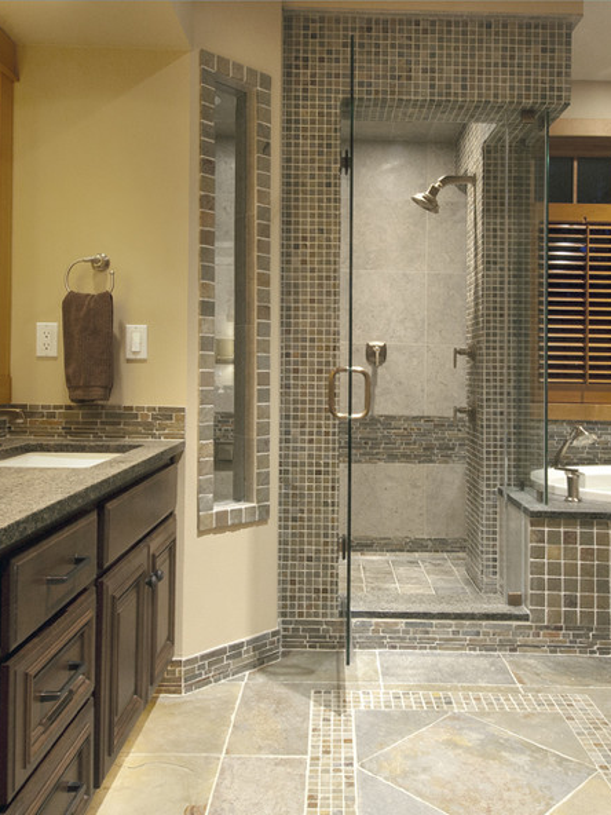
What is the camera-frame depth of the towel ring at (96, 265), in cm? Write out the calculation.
Opposite edges: (64, 274), (114, 274)
Physical size parallel to the image plane ≈ 16.7 cm
Size in the image = 114 - 64 = 50 px
Focal length ≈ 680 px
Distance = focal length × physical size / size in the image = 680 × 16.7 / 50 = 227.1 cm
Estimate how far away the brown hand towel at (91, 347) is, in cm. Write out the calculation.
Opposite edges: (86, 293), (90, 403)
Physical size parallel to the image plane ≈ 35.9 cm
Size in the image = √((90 - 86)² + (403 - 293)²) = 110 px
Distance = focal length × physical size / size in the image = 680 × 35.9 / 110 = 221.9 cm
